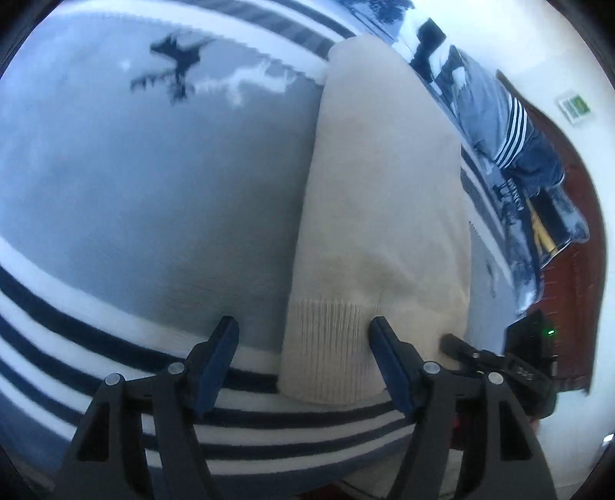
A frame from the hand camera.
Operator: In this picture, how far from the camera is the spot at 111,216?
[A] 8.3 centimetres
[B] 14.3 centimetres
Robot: A
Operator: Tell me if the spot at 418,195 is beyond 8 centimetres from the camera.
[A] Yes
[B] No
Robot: A
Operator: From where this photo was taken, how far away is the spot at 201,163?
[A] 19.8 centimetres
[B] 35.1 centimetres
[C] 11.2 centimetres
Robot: C
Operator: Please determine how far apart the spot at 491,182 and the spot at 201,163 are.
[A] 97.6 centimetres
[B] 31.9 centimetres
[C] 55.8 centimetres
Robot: A
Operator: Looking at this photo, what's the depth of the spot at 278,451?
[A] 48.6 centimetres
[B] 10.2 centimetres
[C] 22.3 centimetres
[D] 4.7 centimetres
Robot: B
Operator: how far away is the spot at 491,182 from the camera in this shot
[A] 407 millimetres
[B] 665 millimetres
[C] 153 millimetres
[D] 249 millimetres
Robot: B
